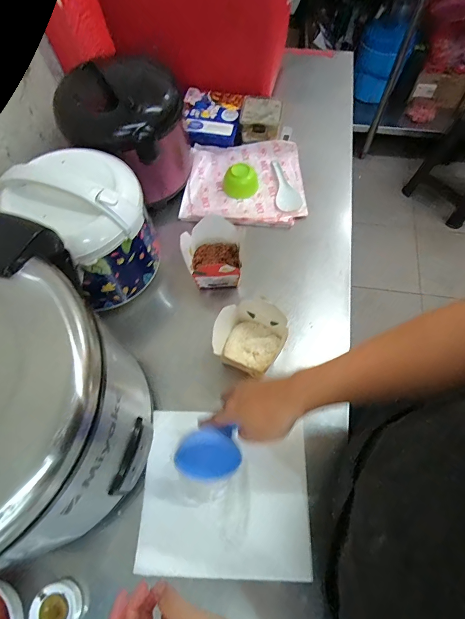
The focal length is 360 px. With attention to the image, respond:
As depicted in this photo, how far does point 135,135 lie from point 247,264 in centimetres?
34.8

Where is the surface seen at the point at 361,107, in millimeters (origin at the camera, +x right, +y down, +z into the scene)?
(714, -1120, 1970)

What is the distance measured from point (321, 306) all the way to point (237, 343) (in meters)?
0.202

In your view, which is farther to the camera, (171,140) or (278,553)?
(171,140)

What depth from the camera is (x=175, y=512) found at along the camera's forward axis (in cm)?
58.8

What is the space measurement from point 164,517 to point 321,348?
0.416 m

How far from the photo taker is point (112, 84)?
0.694m

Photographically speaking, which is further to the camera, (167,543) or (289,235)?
(289,235)

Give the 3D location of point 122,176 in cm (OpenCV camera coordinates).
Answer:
(-19.6, -23.6, 63.0)

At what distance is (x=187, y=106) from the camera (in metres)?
0.958

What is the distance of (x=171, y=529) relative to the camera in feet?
1.914

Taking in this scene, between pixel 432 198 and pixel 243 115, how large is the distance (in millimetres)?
1417

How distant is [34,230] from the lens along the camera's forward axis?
434 mm

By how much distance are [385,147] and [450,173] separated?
0.357 meters

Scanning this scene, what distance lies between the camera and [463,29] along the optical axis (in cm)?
161.3

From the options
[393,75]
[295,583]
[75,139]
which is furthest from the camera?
[393,75]

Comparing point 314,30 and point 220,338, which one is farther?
point 314,30

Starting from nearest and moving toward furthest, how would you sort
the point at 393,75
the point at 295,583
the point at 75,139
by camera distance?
the point at 295,583
the point at 75,139
the point at 393,75

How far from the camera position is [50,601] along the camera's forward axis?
535mm

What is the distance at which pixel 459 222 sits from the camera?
1832 millimetres

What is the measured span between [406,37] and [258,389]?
2.018 m

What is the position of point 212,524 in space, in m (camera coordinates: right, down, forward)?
(-0.033, 0.352, 0.580)

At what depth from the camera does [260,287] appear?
796 mm
